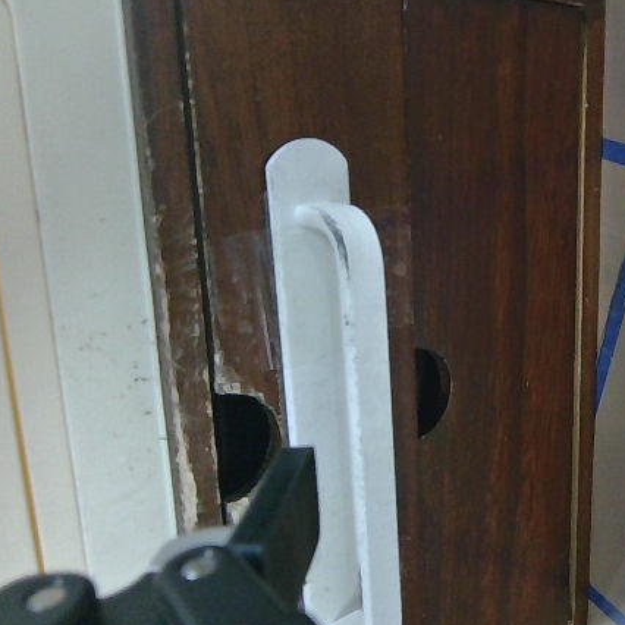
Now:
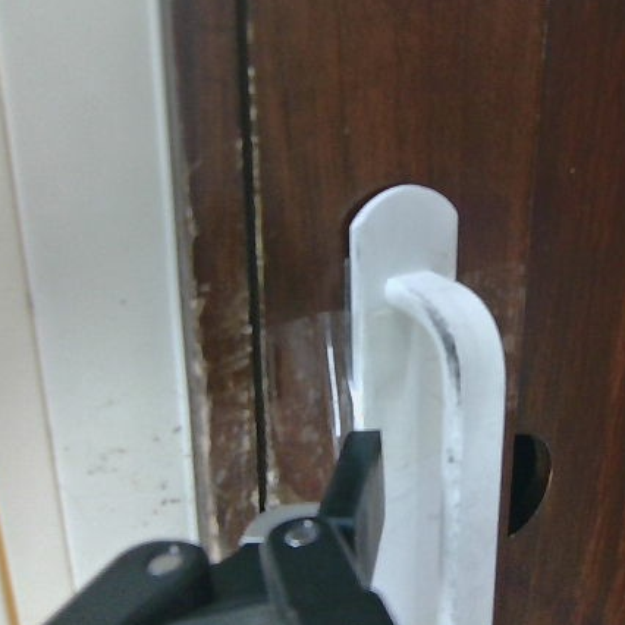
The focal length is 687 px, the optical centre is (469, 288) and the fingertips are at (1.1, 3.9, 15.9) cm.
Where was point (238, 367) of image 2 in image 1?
[188, 269]
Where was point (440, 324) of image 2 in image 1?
[331, 224]
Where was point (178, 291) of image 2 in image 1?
[142, 211]
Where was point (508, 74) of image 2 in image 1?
[378, 62]
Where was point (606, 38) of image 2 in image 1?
[454, 39]
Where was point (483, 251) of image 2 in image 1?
[372, 194]
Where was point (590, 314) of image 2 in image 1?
[469, 253]
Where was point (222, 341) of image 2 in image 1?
[175, 249]
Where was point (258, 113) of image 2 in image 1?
[194, 84]
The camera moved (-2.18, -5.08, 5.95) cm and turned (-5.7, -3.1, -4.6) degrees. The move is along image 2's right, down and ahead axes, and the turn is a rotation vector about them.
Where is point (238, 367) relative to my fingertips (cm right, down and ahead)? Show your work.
Match in image 1: (188, 269)
Lens distortion: small
Without the rotation = (188, 269) rotated by (5.7, 3.1, 4.6) degrees = (233, 180)
Shift in y = 180 - 367 = -187 px
Pixels from centre = 180 - 288 = -108 px
Depth = (focal length · move down - pixels from centre · move ahead) / shift = (687 · (-5.08) - (-108) · 5.95) / (-187) = (-3489.96 - (-642.6)) / (-187) = -2847.36 / (-187) = 15.2 cm
Right of the camera = (x - centre x) · depth / focal length = (238 - 469) · 15.2 / 687 = -5.1 cm
Down from the camera = (y - centre y) · depth / focal length = (367 - 288) · 15.2 / 687 = 1.7 cm
Offset = (right, down, depth) - fingertips = (-5.1, 1.7, 15.2) - (1.1, 3.9, 15.9) = (-6.2, -2.2, -0.7) cm
Would closing now pinch that exact spot? no
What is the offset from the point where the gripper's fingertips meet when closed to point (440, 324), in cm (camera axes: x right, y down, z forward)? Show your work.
Match in image 1: (331, 224)
Lens distortion: small
Without the rotation = (331, 224) rotated by (5.7, 3.1, 4.6) degrees = (376, 146)
Shift in y = 146 - 324 = -178 px
Pixels from centre = 146 - 288 = -142 px
Depth = (focal length · move down - pixels from centre · move ahead) / shift = (687 · (-5.08) - (-142) · 5.95) / (-178) = (-3489.96 - (-844.9)) / (-178) = -2645.06 / (-178) = 14.9 cm
Right of the camera = (x - centre x) · depth / focal length = (440 - 469) · 14.9 / 687 = -0.6 cm
Down from the camera = (y - centre y) · depth / focal length = (324 - 288) · 14.9 / 687 = 0.8 cm
Offset = (right, down, depth) - fingertips = (-0.6, 0.8, 14.9) - (1.1, 3.9, 15.9) = (-1.7, -3.1, -1.0) cm
Would closing now pinch that exact spot? no
